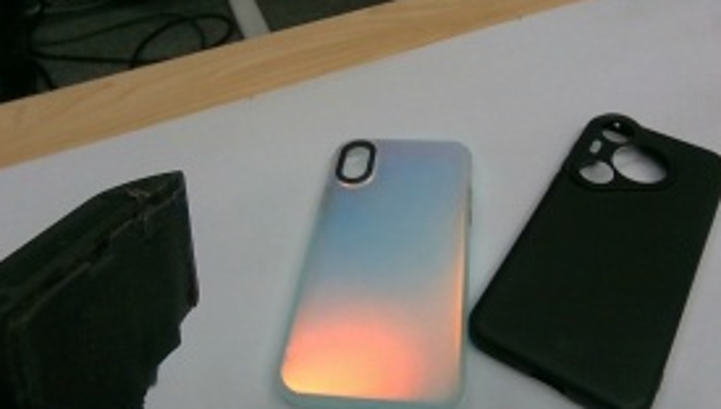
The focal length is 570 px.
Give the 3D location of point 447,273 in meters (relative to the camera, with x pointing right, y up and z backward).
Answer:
(0.040, -0.031, -0.258)

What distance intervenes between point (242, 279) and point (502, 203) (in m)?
0.133

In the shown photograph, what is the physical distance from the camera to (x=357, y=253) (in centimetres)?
27.1

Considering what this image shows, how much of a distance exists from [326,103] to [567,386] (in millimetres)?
215

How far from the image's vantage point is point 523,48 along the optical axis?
375 mm

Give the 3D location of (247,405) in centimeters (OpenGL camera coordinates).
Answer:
(-4.3, -7.9, -23.3)

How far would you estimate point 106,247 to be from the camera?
72 mm

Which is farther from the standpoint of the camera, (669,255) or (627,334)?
(669,255)

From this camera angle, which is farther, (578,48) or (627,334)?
(578,48)

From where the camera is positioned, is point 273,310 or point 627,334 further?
point 273,310

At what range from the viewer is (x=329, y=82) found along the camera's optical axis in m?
0.366

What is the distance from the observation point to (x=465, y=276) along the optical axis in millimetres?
258

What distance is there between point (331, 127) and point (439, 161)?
0.073 m

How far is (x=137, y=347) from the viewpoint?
0.078m

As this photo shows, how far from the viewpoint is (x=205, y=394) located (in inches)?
9.36

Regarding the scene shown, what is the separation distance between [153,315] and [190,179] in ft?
0.811

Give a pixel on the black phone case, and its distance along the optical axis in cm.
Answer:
(606, 260), 24.8 cm

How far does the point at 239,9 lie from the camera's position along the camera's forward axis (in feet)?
5.258
